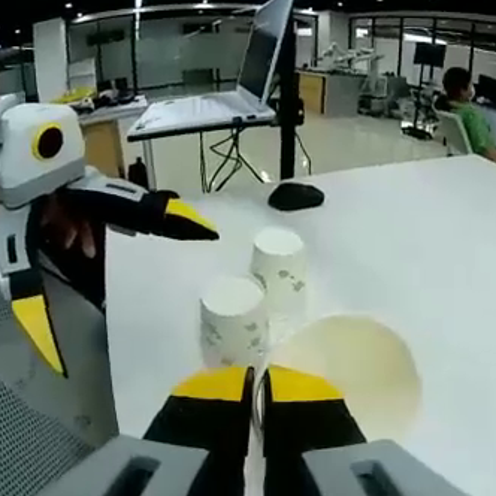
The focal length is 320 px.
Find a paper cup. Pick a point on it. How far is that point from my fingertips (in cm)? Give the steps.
Where the fingertips would meet: at (279, 343), depth ≈ 12.8 cm
Paper cup: at (233, 323), depth ≈ 23.8 cm
Ahead = object depth - fingertip depth = 23.8 - 12.8 = 11.0 cm
Right of the fingertips ≈ -2.7 cm
Down from the fingertips ≈ 3.0 cm
Straight-line distance = sqrt(ahead^2 + right^2 + down^2) = sqrt(11.0^2 + (-2.7)^2 + 3.0^2) = 11.7 cm
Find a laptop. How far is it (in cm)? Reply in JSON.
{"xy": [247, 102], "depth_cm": 63.7}
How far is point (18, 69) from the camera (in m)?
4.41
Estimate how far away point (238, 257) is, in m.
0.44
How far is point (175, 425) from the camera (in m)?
0.06
